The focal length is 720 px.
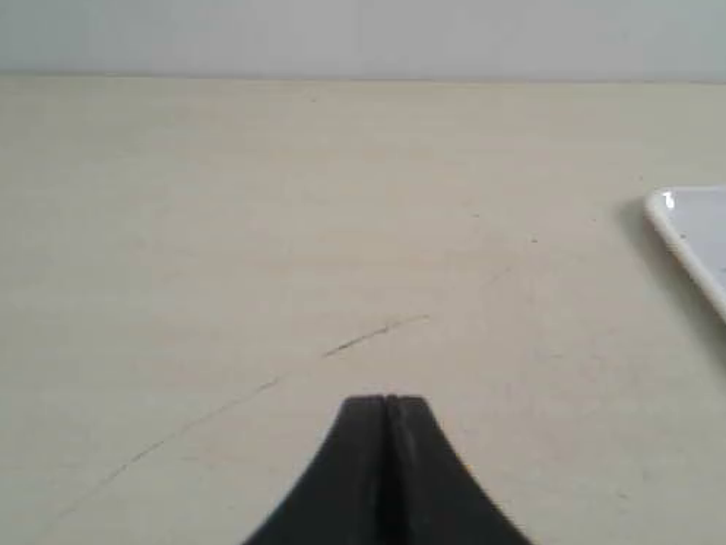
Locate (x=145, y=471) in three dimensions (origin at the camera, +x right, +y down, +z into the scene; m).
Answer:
(-0.093, 0.085, 0.316)

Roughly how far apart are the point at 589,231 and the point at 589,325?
0.095 meters

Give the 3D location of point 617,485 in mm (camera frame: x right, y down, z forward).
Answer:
(109, 91, 310)

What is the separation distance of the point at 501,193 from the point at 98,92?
369 mm

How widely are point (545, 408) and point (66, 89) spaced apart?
0.510 meters

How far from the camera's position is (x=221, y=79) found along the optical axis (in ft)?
2.183

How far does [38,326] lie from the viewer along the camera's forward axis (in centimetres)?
39.1

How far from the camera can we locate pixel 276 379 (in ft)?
1.179

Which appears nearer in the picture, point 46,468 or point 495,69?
point 46,468

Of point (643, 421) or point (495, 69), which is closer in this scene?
point (643, 421)

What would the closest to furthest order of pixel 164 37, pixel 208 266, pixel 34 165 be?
pixel 208 266 < pixel 34 165 < pixel 164 37

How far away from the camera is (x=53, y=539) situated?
0.290 m

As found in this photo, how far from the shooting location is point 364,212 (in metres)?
0.484

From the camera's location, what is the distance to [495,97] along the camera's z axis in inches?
25.21

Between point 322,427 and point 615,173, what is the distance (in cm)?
31.9

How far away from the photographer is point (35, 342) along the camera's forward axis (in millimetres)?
381

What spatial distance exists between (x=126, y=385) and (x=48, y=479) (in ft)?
0.188

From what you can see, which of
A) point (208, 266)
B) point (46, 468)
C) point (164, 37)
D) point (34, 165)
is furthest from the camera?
point (164, 37)

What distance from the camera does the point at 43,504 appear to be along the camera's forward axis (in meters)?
0.303

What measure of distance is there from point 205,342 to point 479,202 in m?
0.217

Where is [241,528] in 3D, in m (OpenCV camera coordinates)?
(-0.048, 0.102, 0.294)

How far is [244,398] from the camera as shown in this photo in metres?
0.349
